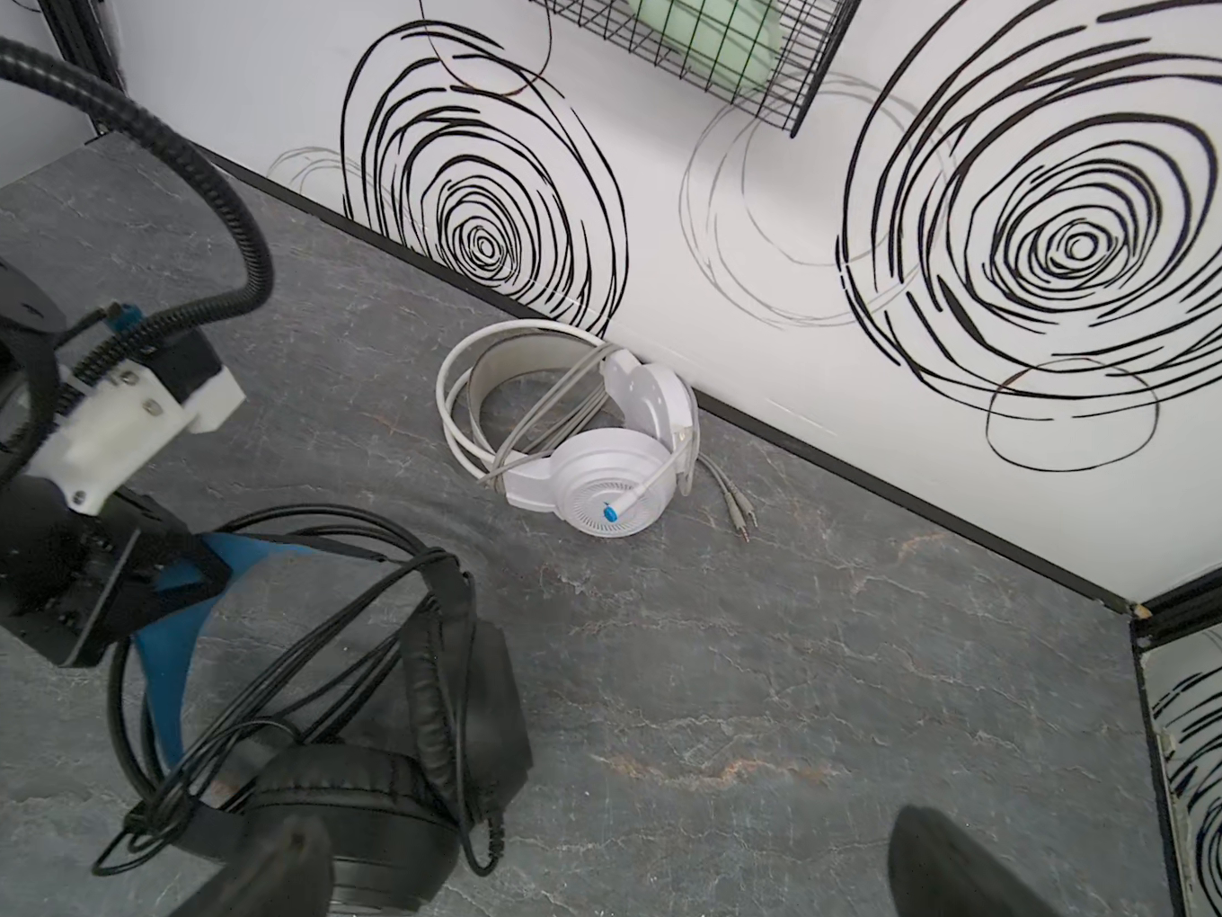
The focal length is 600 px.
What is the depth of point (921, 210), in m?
0.451
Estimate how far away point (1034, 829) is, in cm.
44.8
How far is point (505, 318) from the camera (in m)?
0.596
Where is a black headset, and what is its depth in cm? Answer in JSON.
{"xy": [397, 808], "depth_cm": 26.1}
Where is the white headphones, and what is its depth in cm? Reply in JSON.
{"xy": [613, 475], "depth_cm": 42.2}
